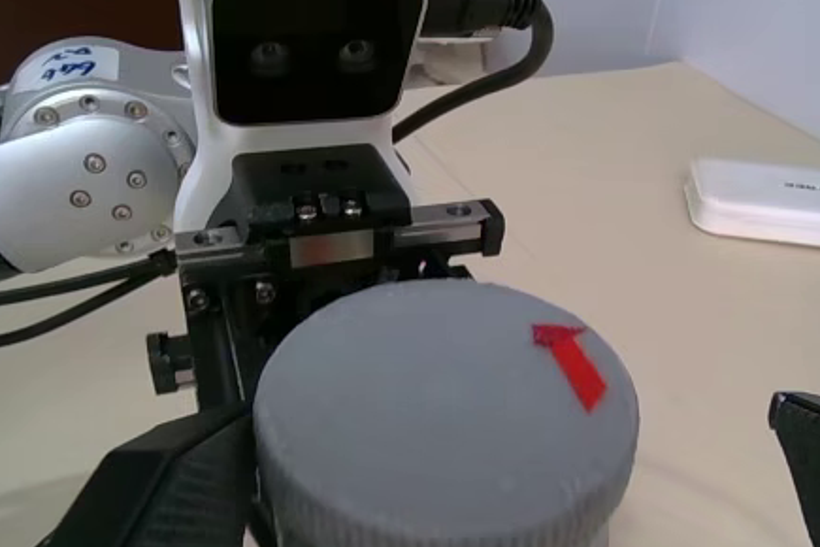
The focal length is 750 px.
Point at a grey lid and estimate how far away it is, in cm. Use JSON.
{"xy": [432, 451], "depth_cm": 8.7}
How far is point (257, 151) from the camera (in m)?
0.163
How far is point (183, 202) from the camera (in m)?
0.174
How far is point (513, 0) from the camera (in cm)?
16.7
